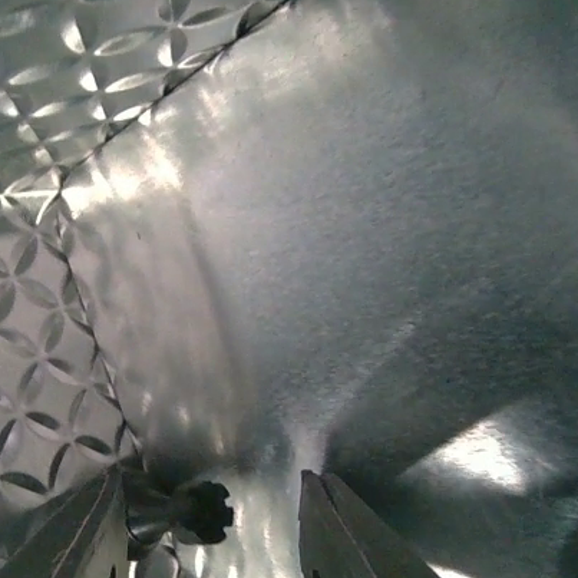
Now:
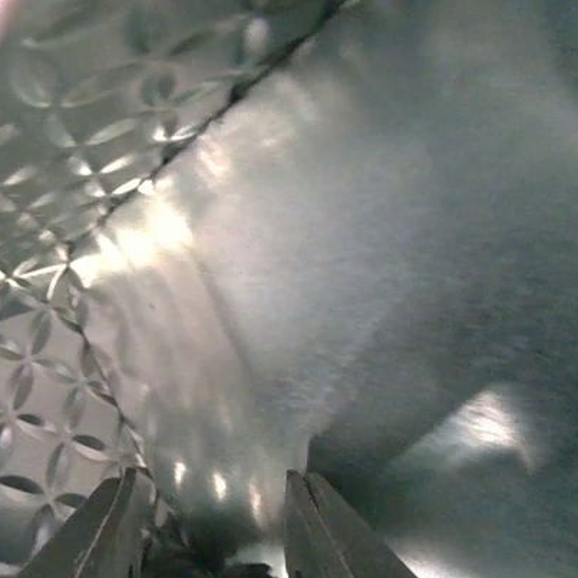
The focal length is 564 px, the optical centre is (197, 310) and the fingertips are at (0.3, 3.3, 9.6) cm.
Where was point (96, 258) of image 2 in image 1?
[88, 190]
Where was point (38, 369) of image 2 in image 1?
[19, 289]
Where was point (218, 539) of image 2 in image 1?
[178, 467]
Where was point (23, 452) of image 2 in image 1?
out of view
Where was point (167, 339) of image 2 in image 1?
[149, 281]
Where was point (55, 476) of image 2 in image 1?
[26, 393]
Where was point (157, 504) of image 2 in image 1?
[123, 434]
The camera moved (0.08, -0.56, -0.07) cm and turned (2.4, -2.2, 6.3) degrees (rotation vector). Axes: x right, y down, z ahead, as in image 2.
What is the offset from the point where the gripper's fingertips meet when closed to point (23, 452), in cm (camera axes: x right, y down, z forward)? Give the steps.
In image 1: out of view, so can't triangulate
Depth: about 10.4 cm
Right of the camera = (x - centre x) * depth / focal length = (23 - 197) * 10.4 / 564 = -3.2 cm
Down from the camera = (y - centre y) * depth / focal length = (452 - 310) * 10.4 / 564 = 2.6 cm
From the fingertips = (right, down, depth) - fingertips = (-3.2, 2.6, 10.4) - (0.3, 3.3, 9.6) = (-3.5, -0.7, 0.8) cm
Is that point where the fingertips would close? maybe
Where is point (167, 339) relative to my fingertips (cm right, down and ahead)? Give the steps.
In image 1: (149, 281)
Lens distortion: small
Corrected for the turn = (149, 281) rotated by (-2.4, 2.2, -6.3) degrees = (169, 309)
Parallax in y = 309 - 339 = -30 px
Pixels from centre = 309 - 310 = -1 px
Depth = (focal length * move down - pixels from centre * move ahead) / parallax = (564 * (-0.56) - (-1) * (-0.07)) / (-30) = (-315.84 - 0.07) / (-30) = -315.91 / (-30) = 10.5 cm
Right of the camera = (x - centre x) * depth / focal length = (167 - 197) * 10.5 / 564 = -0.6 cm
Down from the camera = (y - centre y) * depth / focal length = (339 - 310) * 10.5 / 564 = 0.5 cm
From the fingertips = (right, down, depth) - fingertips = (-0.6, 0.5, 10.5) - (0.3, 3.3, 9.6) = (-0.9, -2.8, 0.9) cm
Is that point where the fingertips would close? no
